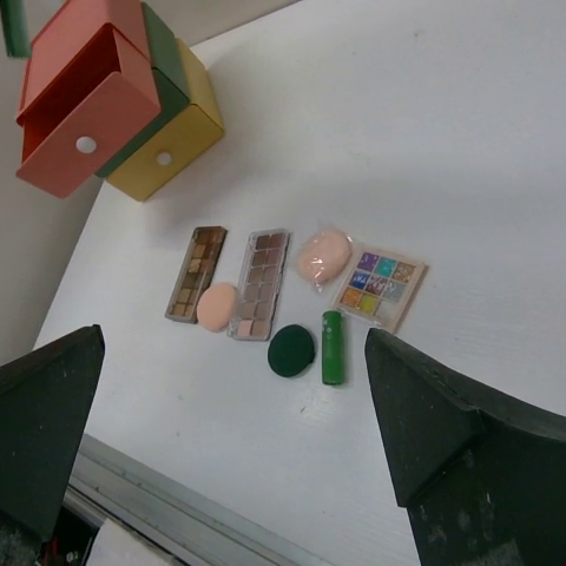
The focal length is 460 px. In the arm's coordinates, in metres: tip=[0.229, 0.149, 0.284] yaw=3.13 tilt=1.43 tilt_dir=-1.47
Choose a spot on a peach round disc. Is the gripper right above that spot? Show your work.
Peach round disc: pixel (217, 301)
Going straight down, the gripper lands at: (471, 453)
Gap right in the image ~ -0.238 m
Gap up in the image ~ 0.191 m
Image right, in the arm's axes = (cos(yaw), sin(yaw)) = (cos(3.13), sin(3.13)) = (-1.000, 0.012)
Image up, in the arm's axes = (-sin(yaw), cos(yaw)) = (-0.012, -1.000)
Move = gap right * image right + gap up * image up = -0.238 * (-1.000, 0.012) + 0.191 * (-0.012, -1.000) = (0.236, -0.194) m
New position = tip + move = (0.229, 0.149) + (0.236, -0.194) = (0.465, -0.045) m
Length of the move = sqrt(0.236**2 + (-0.194)**2) = 0.306 m
Lined up (within 0.02 m)? 0.306 >= 0.02, so no
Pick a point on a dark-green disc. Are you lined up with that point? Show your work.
Dark-green disc: pixel (293, 344)
Going straight down, the gripper lands at: (471, 453)
Gap right in the image ~ -0.139 m
Gap up in the image ~ 0.114 m
Image right, in the arm's axes = (cos(yaw), sin(yaw)) = (cos(3.13), sin(3.13)) = (-1.000, 0.012)
Image up, in the arm's axes = (-sin(yaw), cos(yaw)) = (-0.012, -1.000)
Move = gap right * image right + gap up * image up = -0.139 * (-1.000, 0.012) + 0.114 * (-0.012, -1.000) = (0.138, -0.116) m
New position = tip + move = (0.229, 0.149) + (0.138, -0.116) = (0.367, 0.033) m
Length of the move = sqrt(0.138**2 + (-0.116)**2) = 0.180 m
Lined up (within 0.02 m)? 0.180 >= 0.02, so no
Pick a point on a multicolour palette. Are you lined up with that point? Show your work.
Multicolour palette: pixel (379, 285)
Going straight down, the gripper lands at: (471, 453)
Gap right in the image ~ -0.046 m
Gap up in the image ~ 0.150 m
Image right, in the arm's axes = (cos(yaw), sin(yaw)) = (cos(3.13), sin(3.13)) = (-1.000, 0.012)
Image up, in the arm's axes = (-sin(yaw), cos(yaw)) = (-0.012, -1.000)
Move = gap right * image right + gap up * image up = -0.046 * (-1.000, 0.012) + 0.150 * (-0.012, -1.000) = (0.044, -0.151) m
New position = tip + move = (0.229, 0.149) + (0.044, -0.151) = (0.273, -0.002) m
Length of the move = sqrt(0.044**2 + (-0.151)**2) = 0.157 m
Lined up (within 0.02 m)? 0.157 >= 0.02, so no
